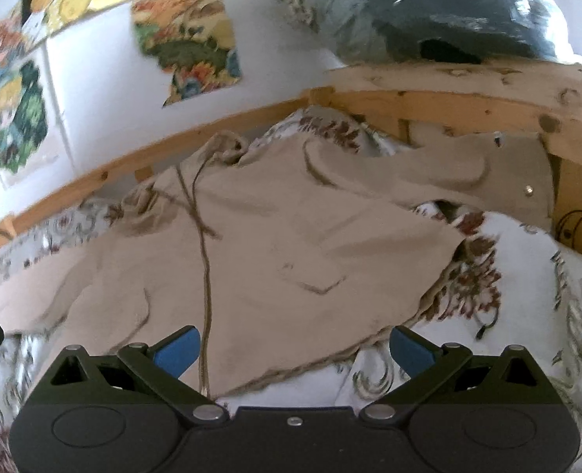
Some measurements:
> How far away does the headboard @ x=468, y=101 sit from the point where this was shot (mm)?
340 mm
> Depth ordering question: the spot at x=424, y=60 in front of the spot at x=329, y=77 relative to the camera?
Yes
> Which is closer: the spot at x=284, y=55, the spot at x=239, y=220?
The spot at x=239, y=220
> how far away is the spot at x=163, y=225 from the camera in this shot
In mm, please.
588 mm
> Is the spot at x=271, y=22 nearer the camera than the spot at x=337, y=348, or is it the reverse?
The spot at x=337, y=348
